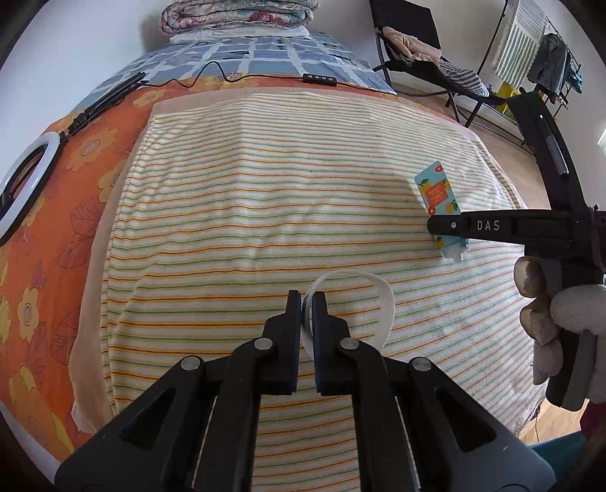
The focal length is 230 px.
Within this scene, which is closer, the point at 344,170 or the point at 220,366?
the point at 220,366

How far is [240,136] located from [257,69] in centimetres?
40.0

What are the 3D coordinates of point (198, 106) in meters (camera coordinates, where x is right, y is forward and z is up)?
(-0.145, 0.258, 0.181)

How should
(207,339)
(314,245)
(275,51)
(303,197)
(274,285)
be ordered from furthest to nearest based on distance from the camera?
(275,51) → (303,197) → (314,245) → (274,285) → (207,339)

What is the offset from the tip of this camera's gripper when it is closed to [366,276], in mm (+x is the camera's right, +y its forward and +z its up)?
(42, 21, 10)

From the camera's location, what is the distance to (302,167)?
0.705ft

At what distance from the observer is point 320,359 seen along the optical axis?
7.3 cm

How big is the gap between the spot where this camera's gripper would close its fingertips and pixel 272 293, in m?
0.029

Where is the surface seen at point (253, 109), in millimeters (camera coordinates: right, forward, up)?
(-63, 254, 162)

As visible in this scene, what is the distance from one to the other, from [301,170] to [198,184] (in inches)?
3.79

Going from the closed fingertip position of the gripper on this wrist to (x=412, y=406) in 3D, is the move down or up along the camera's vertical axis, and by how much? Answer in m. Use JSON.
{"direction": "down", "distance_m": 0.017}

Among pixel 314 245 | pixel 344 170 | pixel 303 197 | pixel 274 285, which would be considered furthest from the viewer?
pixel 344 170

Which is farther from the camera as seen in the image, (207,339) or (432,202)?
(432,202)

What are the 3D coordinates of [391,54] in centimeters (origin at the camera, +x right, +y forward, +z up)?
(43.8, 84.6, 93.7)

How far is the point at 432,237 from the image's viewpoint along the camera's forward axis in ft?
0.653

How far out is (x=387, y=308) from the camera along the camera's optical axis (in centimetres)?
14.7

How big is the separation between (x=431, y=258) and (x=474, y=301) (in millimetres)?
63

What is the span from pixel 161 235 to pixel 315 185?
0.138m

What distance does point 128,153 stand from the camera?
22.2cm

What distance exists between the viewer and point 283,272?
0.523 ft

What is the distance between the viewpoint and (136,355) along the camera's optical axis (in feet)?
0.362

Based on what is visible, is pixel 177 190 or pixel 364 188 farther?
pixel 364 188

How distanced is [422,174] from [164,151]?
27.9cm

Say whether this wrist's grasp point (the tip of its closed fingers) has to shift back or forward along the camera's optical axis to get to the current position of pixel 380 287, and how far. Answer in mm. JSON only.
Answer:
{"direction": "forward", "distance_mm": 21}

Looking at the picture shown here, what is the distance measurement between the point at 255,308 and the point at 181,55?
0.873 m

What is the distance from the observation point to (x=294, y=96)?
28.5 cm

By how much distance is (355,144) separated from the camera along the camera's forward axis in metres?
0.249
